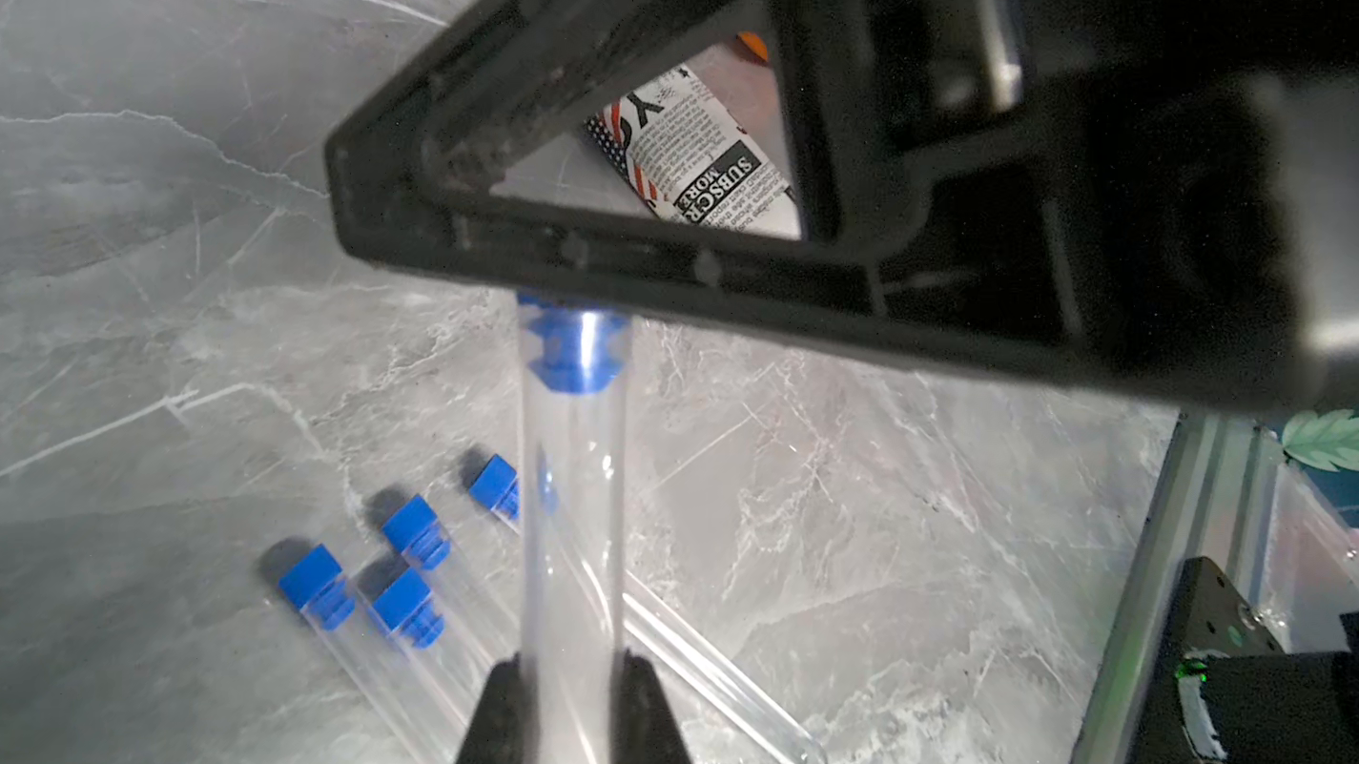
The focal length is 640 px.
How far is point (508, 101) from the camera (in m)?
0.075
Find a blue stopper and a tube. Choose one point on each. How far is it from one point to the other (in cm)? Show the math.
Blue stopper: pixel (312, 585), depth ≈ 18.5 cm
Tube: pixel (572, 342), depth ≈ 8.1 cm
Offset in the image plane ≈ 10.2 cm
Depth offset = 18.5 - 8.1 = 10.4 cm
Total distance = √(offset in the image plane² + depth offset²) = √(10.2² + 10.4²) = 14.6 cm
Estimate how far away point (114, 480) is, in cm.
18.6
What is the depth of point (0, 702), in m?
0.157
